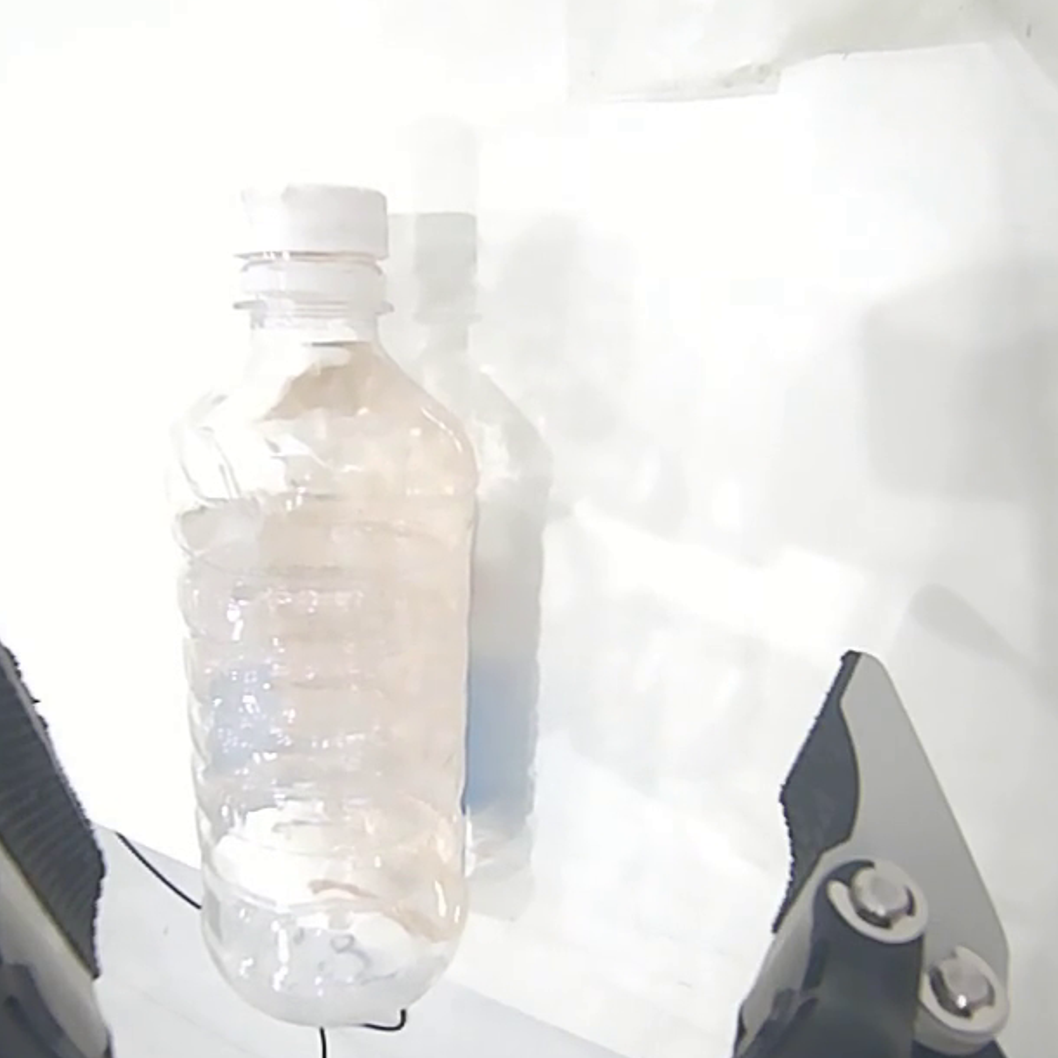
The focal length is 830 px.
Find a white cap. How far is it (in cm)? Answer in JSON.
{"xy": [300, 219], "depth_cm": 14.6}
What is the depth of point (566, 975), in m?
0.226
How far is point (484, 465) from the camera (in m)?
0.191
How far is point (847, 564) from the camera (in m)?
0.159
